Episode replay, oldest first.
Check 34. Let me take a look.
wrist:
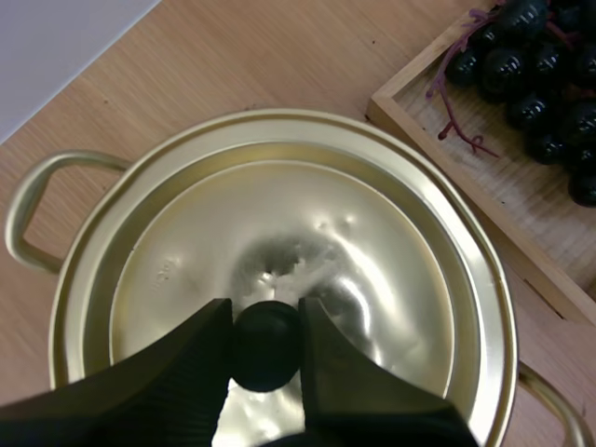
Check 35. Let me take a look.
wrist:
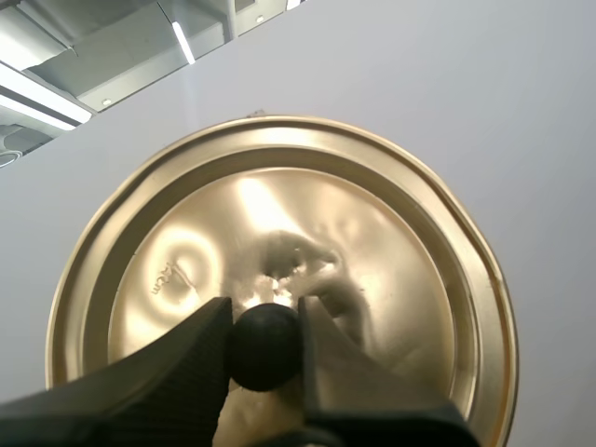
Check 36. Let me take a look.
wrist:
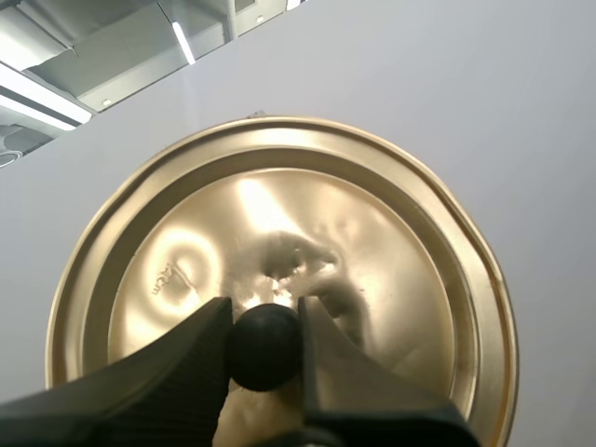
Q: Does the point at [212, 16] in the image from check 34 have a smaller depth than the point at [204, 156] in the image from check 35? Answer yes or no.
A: No
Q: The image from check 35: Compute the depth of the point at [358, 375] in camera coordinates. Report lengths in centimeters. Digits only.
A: 7.0
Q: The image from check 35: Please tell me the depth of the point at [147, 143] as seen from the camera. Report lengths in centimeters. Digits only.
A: 33.7
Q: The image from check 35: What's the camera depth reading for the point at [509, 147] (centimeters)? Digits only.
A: 36.1
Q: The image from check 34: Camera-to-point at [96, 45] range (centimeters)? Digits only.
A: 23.0
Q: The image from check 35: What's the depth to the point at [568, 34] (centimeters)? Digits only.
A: 36.7
